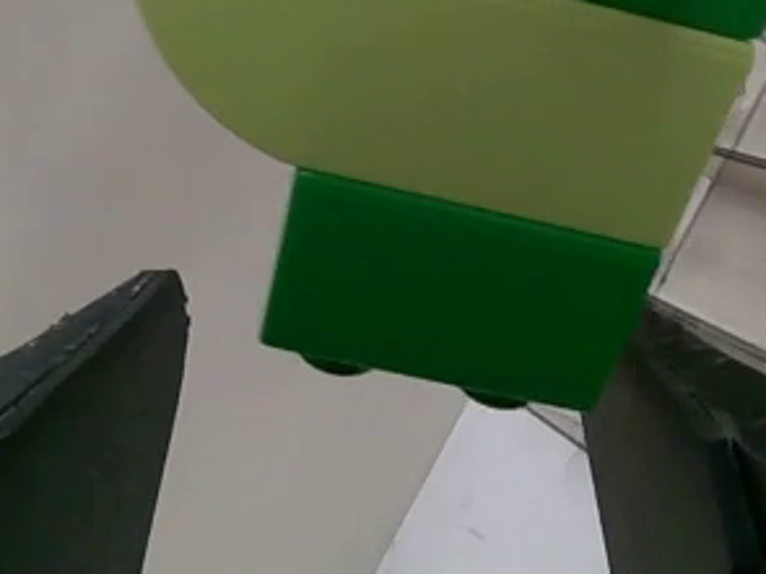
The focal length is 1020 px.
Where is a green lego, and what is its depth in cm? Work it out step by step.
Location: (502, 307)
Opposite edges: (280, 259), (627, 336)
Size in pixels = √((627 − 280)² + (336 − 259)²) = 355 px
True size ≈ 3.4 cm
Depth = focal length × true size ÷ size in pixels = 1020 × 3.4 ÷ 355 = 9.8 cm
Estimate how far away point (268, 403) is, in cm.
58.9
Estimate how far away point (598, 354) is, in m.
0.098
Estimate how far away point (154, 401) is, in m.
0.140
